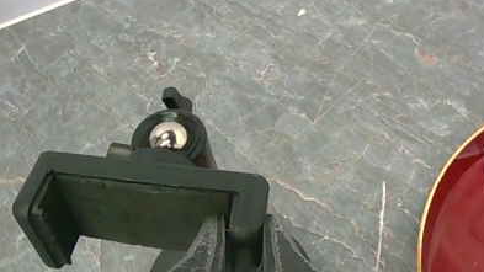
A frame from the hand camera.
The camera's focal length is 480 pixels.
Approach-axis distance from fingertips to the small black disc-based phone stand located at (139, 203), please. 1 cm
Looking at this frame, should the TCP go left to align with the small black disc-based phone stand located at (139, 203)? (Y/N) Y
